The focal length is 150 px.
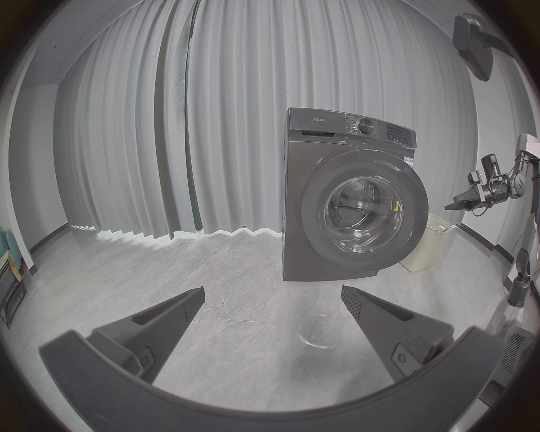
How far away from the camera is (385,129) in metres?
0.437

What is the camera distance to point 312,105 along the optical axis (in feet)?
2.809

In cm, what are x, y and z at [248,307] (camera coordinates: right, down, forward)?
(-10.1, 45.2, 64.9)

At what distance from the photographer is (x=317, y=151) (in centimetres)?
50.5

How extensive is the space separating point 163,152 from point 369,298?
130.0 centimetres

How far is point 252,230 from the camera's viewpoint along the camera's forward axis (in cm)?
125.3

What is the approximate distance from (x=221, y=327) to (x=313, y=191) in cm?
70.8

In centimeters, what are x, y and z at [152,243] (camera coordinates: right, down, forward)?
(-107.4, 25.3, 112.2)

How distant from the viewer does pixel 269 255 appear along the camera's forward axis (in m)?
1.030

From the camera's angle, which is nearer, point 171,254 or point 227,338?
point 227,338

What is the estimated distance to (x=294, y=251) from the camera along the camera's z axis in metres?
0.692

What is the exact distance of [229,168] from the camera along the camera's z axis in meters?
1.061

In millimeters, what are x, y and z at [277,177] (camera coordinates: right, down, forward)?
(62, -281, 1064)

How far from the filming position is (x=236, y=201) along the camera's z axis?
118.1 centimetres

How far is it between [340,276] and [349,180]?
1.766 ft

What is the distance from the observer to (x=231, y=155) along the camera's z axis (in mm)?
1024

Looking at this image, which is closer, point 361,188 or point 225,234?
point 361,188

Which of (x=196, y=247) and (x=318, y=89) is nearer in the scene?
(x=318, y=89)

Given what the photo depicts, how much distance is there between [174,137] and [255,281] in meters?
1.130

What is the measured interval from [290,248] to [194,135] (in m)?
1.005

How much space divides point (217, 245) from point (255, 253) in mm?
331

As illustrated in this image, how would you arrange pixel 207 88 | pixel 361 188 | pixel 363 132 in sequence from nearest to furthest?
pixel 363 132 → pixel 361 188 → pixel 207 88

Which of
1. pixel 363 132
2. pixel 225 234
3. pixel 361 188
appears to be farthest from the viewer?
pixel 225 234
